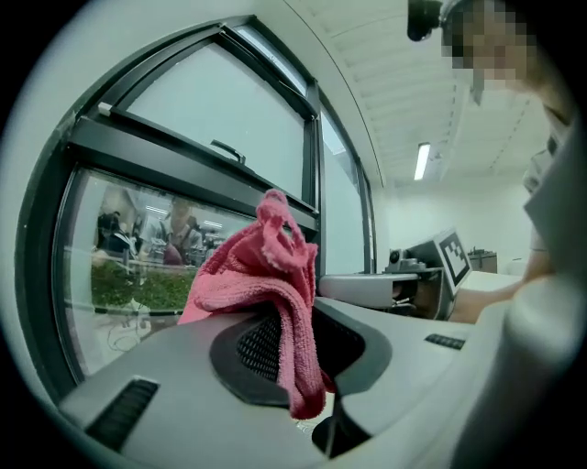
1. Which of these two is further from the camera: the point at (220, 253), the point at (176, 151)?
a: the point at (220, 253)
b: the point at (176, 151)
b
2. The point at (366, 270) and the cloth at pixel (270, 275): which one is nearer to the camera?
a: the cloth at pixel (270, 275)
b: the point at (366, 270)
a
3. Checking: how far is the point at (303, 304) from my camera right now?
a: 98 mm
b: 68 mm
b
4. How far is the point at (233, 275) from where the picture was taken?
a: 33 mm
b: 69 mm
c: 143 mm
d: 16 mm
b
